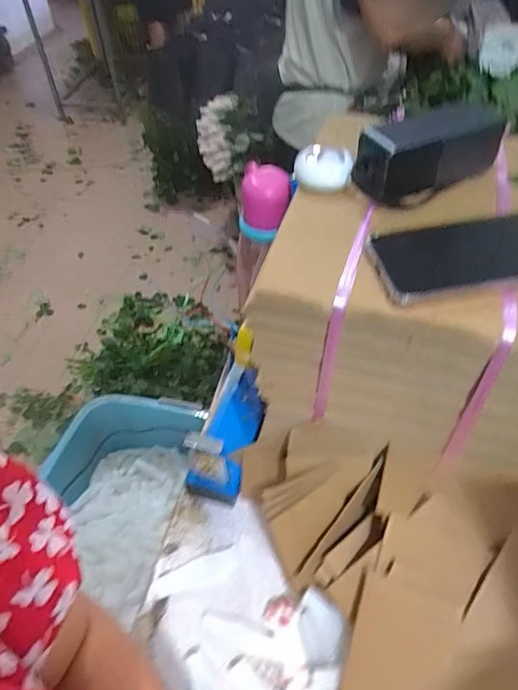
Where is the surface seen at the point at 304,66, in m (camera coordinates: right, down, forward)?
(0.125, -0.770, 1.333)

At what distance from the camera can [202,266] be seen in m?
2.495

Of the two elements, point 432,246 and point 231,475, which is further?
point 231,475

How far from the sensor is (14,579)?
8.47 inches

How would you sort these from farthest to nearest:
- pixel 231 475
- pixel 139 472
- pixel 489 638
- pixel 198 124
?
pixel 198 124
pixel 139 472
pixel 231 475
pixel 489 638

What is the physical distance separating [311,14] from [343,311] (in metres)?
1.036

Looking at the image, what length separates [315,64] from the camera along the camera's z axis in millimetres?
1287

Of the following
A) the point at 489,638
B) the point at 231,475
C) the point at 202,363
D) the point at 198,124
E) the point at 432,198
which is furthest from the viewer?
the point at 198,124

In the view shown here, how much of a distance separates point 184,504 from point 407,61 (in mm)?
1170

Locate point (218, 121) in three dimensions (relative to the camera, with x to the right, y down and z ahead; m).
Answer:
(-0.195, -1.084, 2.346)

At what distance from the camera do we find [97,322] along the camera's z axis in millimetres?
2192

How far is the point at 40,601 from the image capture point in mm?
224

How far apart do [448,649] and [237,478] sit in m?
0.267

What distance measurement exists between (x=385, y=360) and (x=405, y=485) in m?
0.147

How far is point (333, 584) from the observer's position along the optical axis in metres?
0.447

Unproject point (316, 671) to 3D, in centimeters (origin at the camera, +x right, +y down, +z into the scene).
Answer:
(5.3, 29.7, 44.0)

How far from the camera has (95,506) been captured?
120.3 centimetres

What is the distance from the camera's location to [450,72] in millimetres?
1191

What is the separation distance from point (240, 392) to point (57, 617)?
41.9 centimetres

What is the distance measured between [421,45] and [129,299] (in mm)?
1550

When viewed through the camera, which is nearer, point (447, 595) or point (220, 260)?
point (447, 595)

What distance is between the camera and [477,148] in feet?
1.486

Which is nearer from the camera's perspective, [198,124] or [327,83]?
[327,83]
